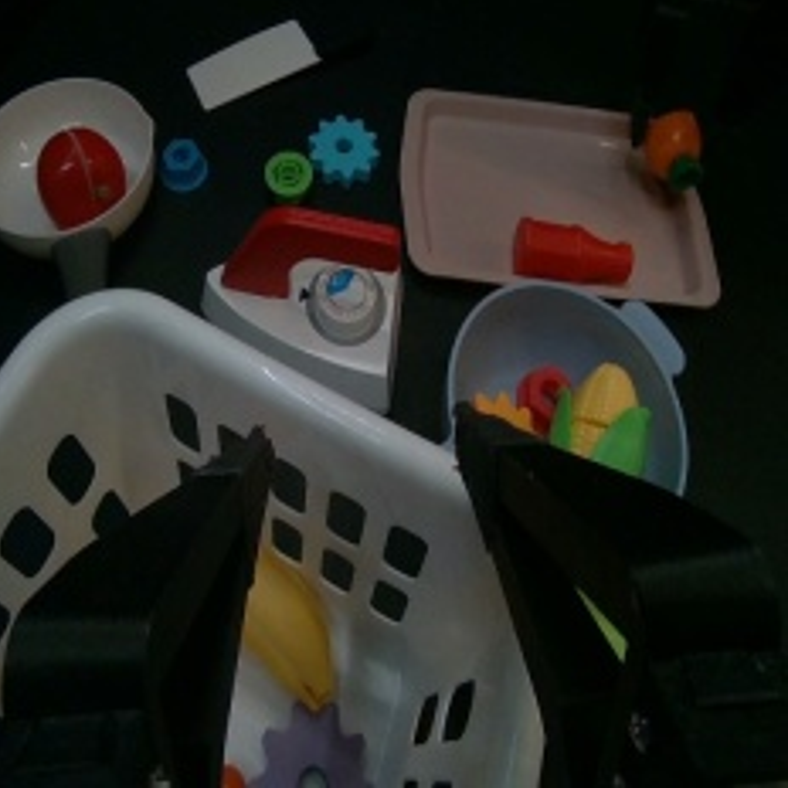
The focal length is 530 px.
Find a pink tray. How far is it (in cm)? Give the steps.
Position in the image: (473, 168)
Opposite edges: (402, 179), (705, 215)
Size in pixels = √((705 - 402)² + (215 - 179)²) = 305 px
Actual size ≈ 23.9 cm
Distance from the camera = focal length × actual size / size in pixels = 530 × 23.9 / 305 = 41.5 cm
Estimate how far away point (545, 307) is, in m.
0.324
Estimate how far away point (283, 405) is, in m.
0.195
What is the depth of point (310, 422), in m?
0.193
